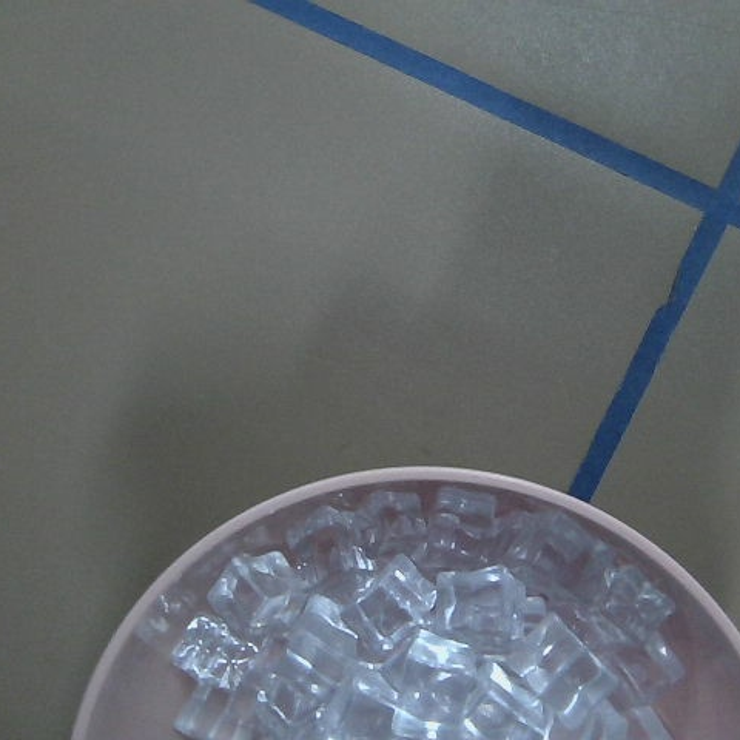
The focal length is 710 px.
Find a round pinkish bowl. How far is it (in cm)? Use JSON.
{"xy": [723, 700], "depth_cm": 21.4}
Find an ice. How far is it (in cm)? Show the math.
Position in the image: (480, 602)
Opposite edges: (437, 609), (521, 609)
Apparent size = 521 − 437 = 84 px
Real size ≈ 2.8 cm
Depth = focal length × real size ÷ apparent size = 710 × 2.8 ÷ 84 = 23.7 cm
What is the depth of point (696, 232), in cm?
28.5
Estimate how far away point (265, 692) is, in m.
0.25
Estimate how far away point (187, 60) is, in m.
0.29
